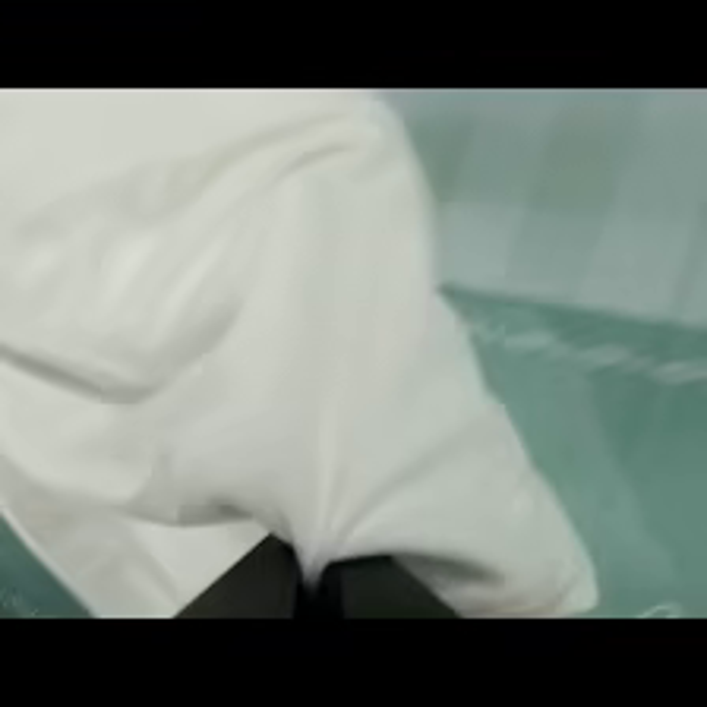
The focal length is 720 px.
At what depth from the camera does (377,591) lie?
14.4 centimetres

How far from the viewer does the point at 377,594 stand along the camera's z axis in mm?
142

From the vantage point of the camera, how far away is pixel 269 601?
139 millimetres
